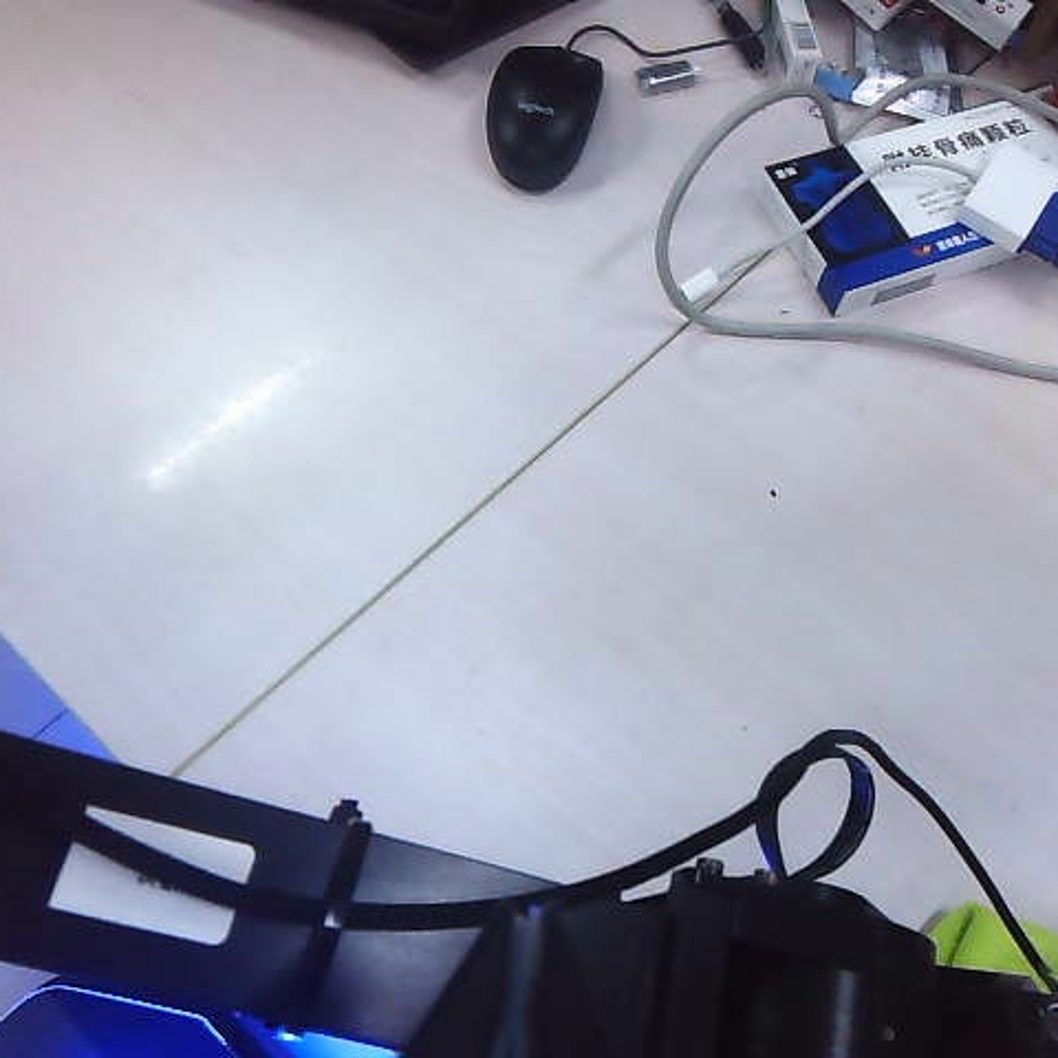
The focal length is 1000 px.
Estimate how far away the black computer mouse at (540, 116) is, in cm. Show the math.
Actual span ≈ 5.8 cm
Edges: (488, 99), (586, 132)
Span in the image = √((586 - 488)² + (132 - 99)²) = 103 px
Distance from the camera = focal length · actual span / span in the image = 1000 · 5.8 / 103 = 56.3 cm
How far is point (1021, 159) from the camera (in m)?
0.57
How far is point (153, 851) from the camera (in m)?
0.16
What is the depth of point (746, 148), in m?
0.61
